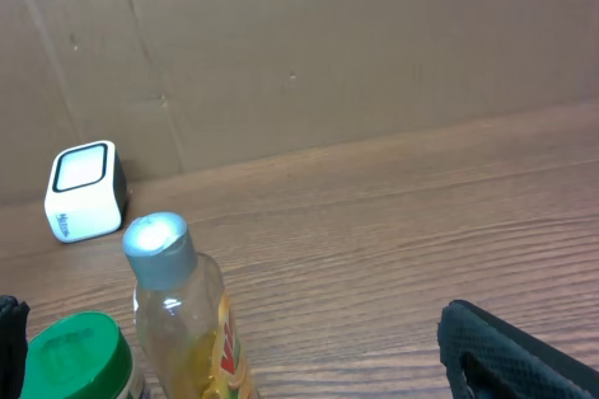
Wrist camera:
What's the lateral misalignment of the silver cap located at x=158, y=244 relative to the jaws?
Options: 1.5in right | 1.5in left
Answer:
1.5in left
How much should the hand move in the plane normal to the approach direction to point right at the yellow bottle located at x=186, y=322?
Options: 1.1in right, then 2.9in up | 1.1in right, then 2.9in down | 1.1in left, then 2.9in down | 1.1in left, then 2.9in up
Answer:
1.1in left, then 2.9in down
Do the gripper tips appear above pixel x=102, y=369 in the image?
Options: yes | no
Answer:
yes
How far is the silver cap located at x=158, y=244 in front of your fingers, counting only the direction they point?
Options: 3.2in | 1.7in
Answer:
3.2in
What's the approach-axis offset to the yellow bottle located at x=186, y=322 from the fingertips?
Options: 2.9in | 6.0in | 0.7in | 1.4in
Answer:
2.9in
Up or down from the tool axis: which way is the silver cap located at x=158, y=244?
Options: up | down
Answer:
down
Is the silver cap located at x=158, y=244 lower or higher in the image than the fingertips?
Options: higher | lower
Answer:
higher
